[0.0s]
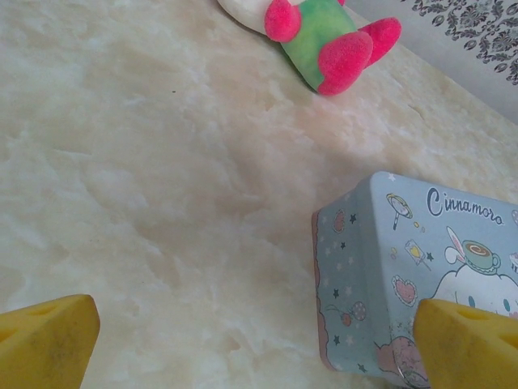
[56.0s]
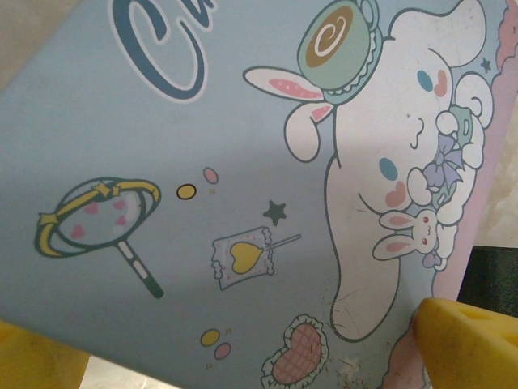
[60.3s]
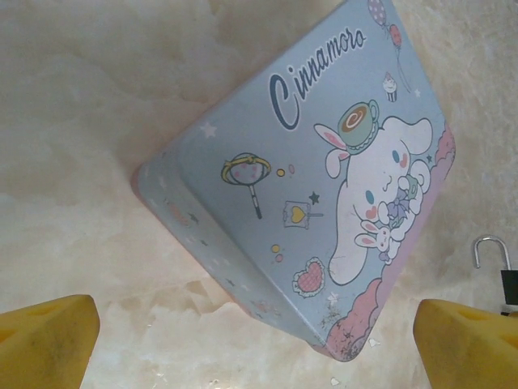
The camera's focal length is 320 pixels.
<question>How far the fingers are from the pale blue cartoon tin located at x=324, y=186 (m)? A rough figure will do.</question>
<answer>Distance is 0.07 meters.</answer>
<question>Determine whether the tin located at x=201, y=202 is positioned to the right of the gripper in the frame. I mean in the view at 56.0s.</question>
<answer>No.</answer>
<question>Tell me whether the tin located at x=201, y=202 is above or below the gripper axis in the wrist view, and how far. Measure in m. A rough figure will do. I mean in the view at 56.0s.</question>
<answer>The tin located at x=201, y=202 is 0.04 meters up.</answer>
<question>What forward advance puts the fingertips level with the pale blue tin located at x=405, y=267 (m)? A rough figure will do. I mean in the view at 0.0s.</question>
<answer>That'd be 0.08 meters.</answer>
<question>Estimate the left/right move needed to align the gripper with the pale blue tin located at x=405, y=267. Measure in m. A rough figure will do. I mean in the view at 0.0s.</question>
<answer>Something like 0.09 meters right.</answer>
